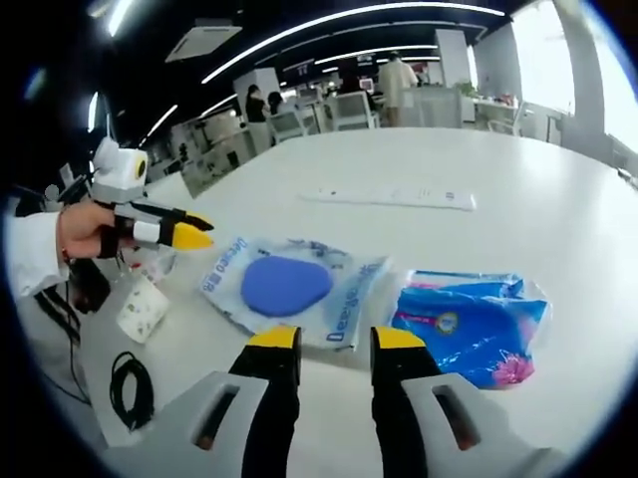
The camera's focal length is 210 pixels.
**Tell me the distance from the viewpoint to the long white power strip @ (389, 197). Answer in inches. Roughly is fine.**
13

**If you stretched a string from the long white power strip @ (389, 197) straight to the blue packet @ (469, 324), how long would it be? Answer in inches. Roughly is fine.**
9

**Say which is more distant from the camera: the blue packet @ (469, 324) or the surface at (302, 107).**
surface at (302, 107)

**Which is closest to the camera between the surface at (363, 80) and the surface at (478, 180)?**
surface at (478, 180)

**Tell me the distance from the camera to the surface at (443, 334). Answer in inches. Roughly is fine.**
5

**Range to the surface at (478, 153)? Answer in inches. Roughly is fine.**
16

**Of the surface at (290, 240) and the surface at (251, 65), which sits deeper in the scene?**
surface at (251, 65)

